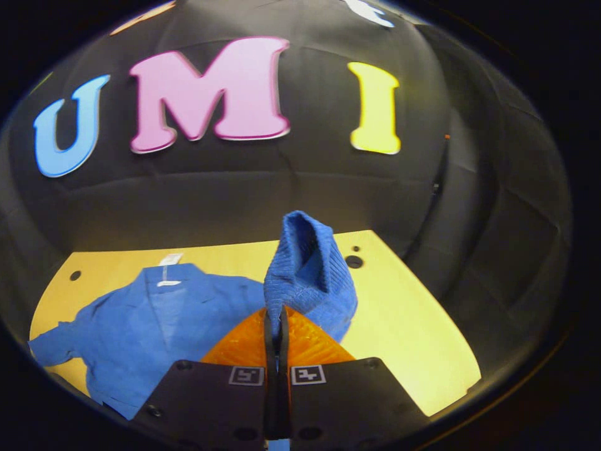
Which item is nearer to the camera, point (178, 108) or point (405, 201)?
point (178, 108)

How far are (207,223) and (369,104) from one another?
560mm

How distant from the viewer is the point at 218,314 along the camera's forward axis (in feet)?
1.002

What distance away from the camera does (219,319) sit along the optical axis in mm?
294

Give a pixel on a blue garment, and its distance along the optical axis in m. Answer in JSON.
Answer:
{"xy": [150, 326], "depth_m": 0.244}

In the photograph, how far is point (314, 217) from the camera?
22.83 inches

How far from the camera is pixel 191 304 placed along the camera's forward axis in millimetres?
322

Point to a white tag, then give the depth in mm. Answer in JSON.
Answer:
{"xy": [170, 259], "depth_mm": 458}

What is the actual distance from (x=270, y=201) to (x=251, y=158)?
0.136 meters

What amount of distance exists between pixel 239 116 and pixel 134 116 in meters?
0.258

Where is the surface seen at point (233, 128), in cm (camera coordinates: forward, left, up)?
(36.7, 13.5, 23.7)

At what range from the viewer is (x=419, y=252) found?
76.6 centimetres

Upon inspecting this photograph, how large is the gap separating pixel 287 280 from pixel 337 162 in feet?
1.370

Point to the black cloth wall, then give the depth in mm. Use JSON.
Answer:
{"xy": [243, 200], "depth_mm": 489}

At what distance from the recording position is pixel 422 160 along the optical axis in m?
0.549

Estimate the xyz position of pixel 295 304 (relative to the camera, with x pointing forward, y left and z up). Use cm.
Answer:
(13.9, 0.2, -6.6)

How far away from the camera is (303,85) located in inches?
13.32

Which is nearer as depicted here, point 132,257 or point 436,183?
point 132,257

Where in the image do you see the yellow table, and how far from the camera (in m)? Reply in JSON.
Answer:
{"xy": [407, 312], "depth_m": 0.331}

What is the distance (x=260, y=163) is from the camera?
0.437m

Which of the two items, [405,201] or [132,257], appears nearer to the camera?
[132,257]
